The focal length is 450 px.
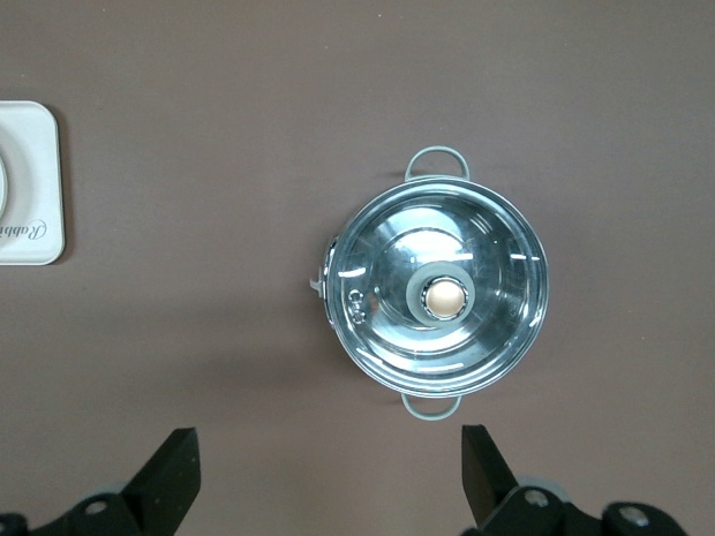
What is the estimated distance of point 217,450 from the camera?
2.097 feet

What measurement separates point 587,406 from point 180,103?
0.696 meters

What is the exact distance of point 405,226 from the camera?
572mm

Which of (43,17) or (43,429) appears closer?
(43,17)

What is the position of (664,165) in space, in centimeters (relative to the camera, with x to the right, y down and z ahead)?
(40.8, -13.6, 58.5)

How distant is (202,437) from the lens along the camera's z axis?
63.9 centimetres

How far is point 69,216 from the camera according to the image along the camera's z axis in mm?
617

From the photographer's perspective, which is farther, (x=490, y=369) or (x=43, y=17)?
(x=43, y=17)

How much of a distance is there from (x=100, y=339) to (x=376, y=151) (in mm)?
468

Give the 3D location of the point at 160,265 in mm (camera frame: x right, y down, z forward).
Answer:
(-273, -3, 619)

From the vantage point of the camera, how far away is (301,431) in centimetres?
63.3

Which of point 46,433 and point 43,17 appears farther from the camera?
point 46,433

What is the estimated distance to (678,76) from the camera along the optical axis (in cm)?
57.5

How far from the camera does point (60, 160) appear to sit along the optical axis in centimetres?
61.0

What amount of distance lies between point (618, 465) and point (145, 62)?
2.809 feet

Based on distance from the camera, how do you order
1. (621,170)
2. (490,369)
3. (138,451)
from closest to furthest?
(490,369)
(621,170)
(138,451)

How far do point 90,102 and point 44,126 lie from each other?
7.1cm

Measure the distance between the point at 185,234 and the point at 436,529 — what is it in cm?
55.3

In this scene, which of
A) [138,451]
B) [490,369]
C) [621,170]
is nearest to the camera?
[490,369]

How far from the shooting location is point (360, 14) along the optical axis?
1.909 ft

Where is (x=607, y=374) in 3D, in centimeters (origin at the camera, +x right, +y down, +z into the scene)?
(34.6, 14.7, 61.1)

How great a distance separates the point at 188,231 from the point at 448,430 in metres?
0.456

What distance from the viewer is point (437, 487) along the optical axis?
2.074 feet
